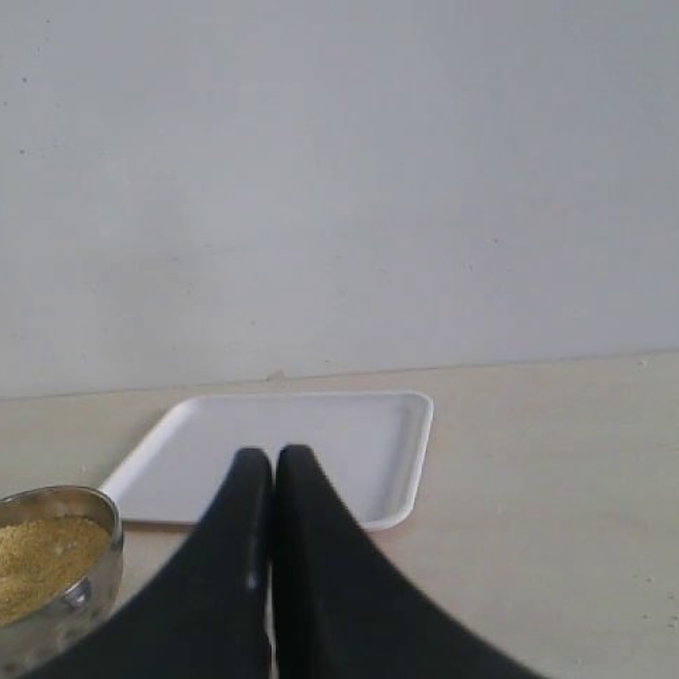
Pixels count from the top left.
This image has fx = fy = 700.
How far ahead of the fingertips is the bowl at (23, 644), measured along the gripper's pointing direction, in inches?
Roughly 7.4 inches
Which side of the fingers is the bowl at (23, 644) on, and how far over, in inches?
5.2 inches to the left
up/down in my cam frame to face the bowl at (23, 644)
Down
